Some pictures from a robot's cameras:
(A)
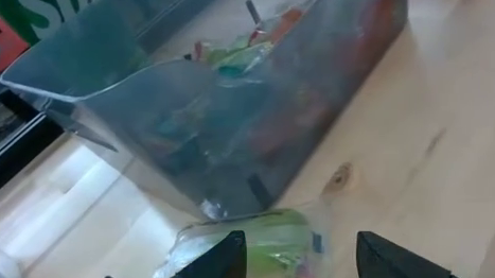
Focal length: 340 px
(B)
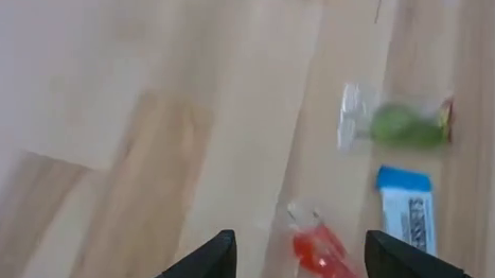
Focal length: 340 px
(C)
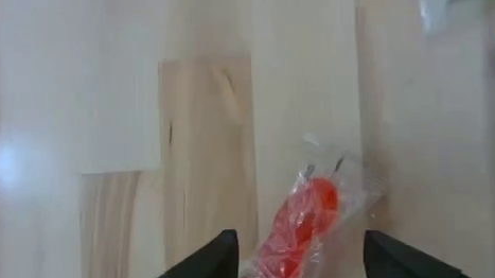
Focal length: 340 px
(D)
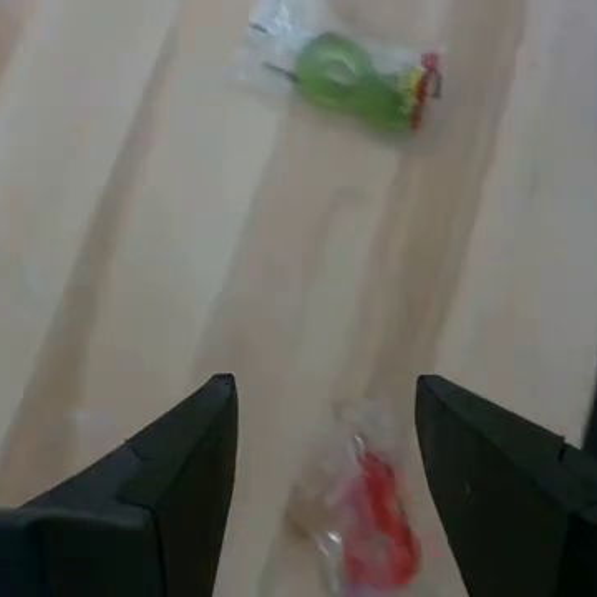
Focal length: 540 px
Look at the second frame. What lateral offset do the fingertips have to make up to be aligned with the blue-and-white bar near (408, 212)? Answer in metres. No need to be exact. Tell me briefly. 0.06 m to the right, approximately.
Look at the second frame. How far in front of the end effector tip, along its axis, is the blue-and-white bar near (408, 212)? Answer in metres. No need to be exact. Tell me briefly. 0.07 m or so.
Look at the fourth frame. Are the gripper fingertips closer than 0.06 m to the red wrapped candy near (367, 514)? No
